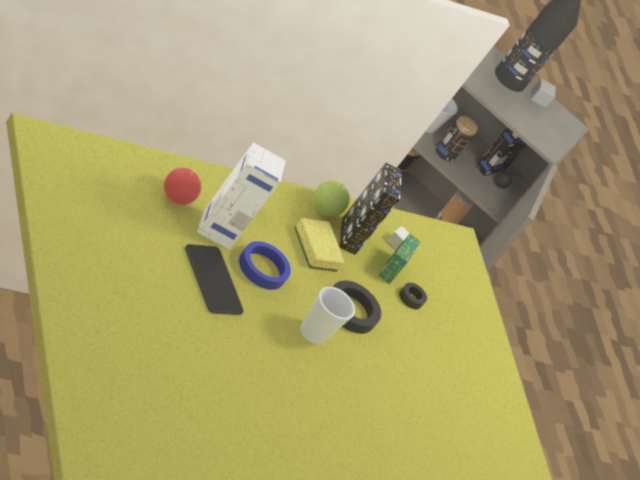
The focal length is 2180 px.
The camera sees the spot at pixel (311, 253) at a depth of 4.2 metres.
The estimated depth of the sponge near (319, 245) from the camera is 4.2 metres.
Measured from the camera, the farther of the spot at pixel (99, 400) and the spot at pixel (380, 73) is the spot at pixel (380, 73).
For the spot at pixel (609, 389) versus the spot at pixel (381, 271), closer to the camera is the spot at pixel (381, 271).
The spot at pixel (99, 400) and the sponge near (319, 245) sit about 0.7 metres from each other.
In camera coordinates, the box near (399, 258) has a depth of 4.3 metres.
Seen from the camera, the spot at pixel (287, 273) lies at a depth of 4.1 metres.
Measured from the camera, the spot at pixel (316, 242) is 4.2 metres away.
